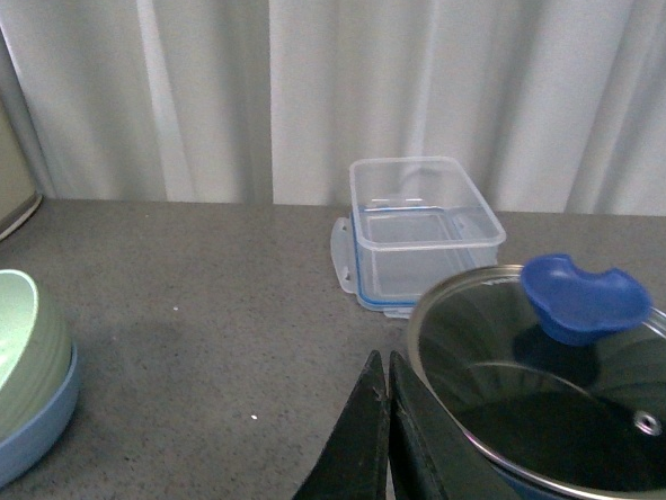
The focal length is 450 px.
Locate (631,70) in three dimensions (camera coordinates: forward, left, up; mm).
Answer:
(518, -346, 208)

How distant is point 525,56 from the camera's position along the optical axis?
517 mm

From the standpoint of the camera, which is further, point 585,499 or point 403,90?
point 403,90

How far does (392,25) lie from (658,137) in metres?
0.35

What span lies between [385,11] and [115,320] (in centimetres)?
42.5

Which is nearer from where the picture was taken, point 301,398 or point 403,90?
point 301,398

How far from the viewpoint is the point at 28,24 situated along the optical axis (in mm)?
502

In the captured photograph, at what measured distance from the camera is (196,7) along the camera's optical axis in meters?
0.49

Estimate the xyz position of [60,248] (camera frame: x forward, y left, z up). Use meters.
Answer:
(0.530, 0.323, 0.002)

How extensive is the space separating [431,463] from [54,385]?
0.27 m

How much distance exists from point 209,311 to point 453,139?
1.167ft

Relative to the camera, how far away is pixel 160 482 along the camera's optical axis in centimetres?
27.7

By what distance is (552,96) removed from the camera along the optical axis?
517mm

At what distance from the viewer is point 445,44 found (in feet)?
1.63

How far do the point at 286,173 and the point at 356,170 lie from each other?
0.312 ft

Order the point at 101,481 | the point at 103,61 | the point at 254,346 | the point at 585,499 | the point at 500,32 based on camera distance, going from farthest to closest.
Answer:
the point at 103,61, the point at 500,32, the point at 254,346, the point at 101,481, the point at 585,499

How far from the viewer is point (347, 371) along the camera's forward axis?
1.172 feet

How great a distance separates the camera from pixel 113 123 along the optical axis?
1.934 feet

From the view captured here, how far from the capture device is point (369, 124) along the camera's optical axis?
57.0 cm

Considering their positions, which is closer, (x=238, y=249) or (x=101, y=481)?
(x=101, y=481)

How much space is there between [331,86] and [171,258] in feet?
0.90

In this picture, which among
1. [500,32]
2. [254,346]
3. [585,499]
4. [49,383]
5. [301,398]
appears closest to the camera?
[585,499]

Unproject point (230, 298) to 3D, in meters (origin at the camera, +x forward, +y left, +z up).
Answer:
(0.442, 0.101, -0.049)
